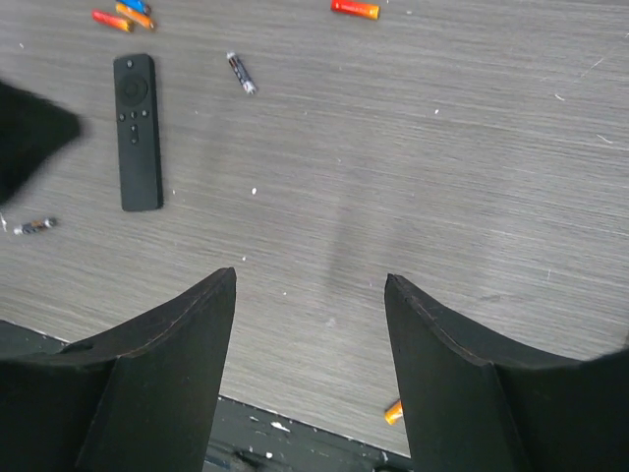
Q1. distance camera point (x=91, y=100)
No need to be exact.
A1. about 385 mm

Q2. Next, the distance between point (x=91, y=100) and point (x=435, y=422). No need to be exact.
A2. about 431 mm

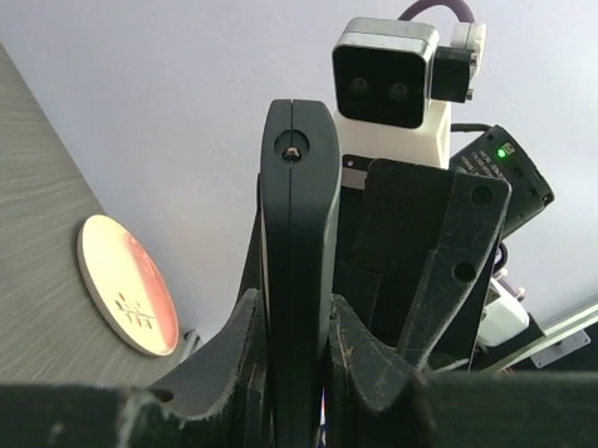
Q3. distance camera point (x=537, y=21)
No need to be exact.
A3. about 758 mm

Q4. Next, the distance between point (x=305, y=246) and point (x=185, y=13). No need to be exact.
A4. about 739 mm

